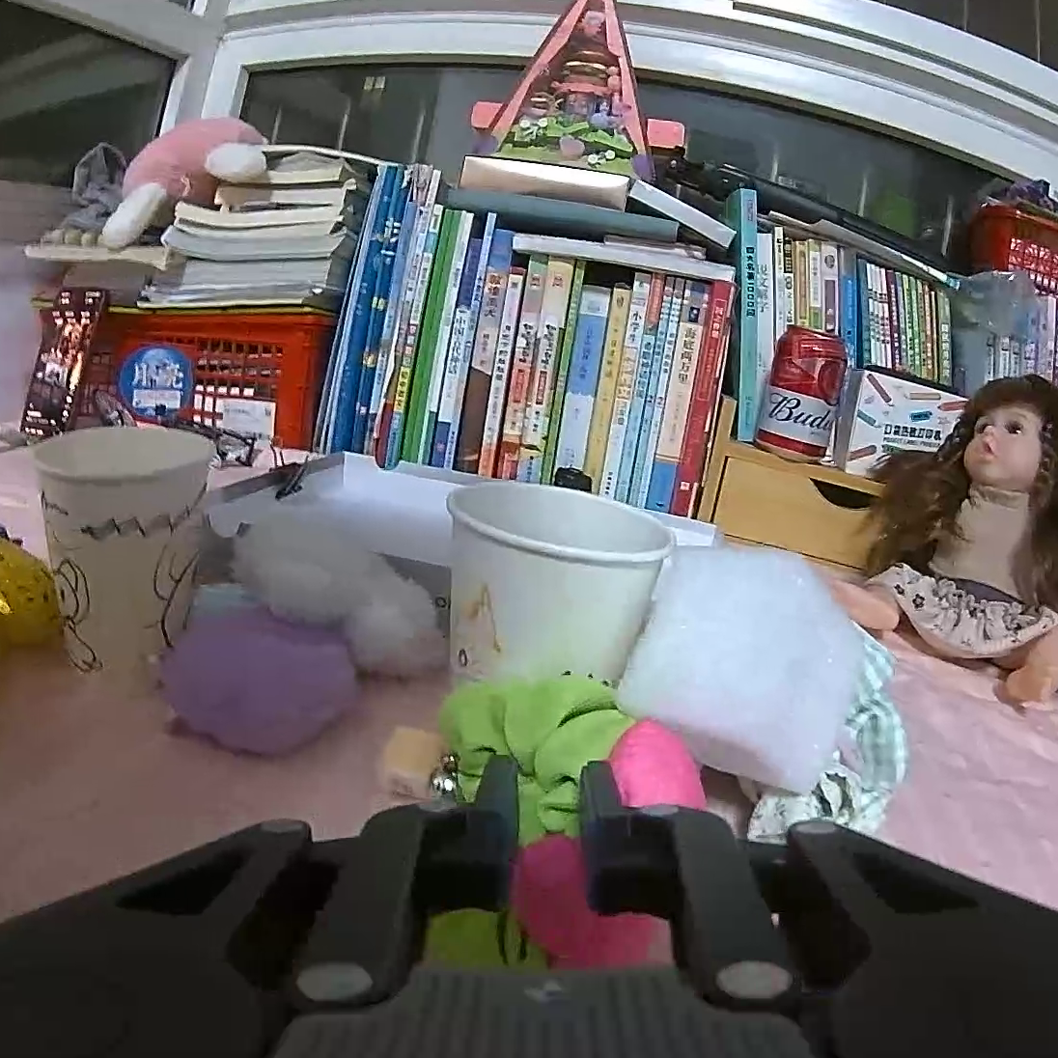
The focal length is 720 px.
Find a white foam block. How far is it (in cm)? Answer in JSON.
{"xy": [745, 659], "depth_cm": 18.4}
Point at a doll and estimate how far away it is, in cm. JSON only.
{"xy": [1002, 550], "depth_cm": 43.4}
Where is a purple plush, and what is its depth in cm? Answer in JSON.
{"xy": [252, 681], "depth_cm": 22.1}
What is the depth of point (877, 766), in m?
0.234
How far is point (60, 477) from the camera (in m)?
0.202
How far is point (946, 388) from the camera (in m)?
0.563
